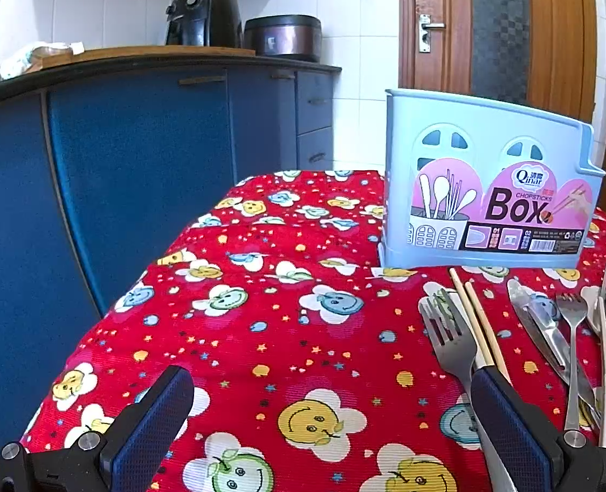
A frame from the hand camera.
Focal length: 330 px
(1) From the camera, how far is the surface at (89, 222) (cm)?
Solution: 46.5
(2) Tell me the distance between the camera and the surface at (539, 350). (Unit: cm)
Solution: 15.3
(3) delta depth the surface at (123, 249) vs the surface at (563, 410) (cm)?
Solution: 42.9
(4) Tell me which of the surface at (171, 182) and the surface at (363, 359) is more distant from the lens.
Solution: surface at (171, 182)
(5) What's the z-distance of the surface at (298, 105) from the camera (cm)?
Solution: 109.1
